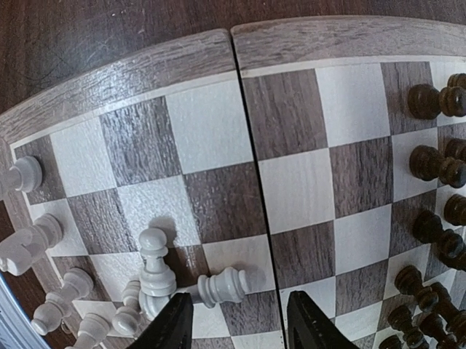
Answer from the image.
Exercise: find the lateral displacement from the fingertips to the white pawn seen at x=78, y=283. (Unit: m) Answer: Left by 0.081 m.
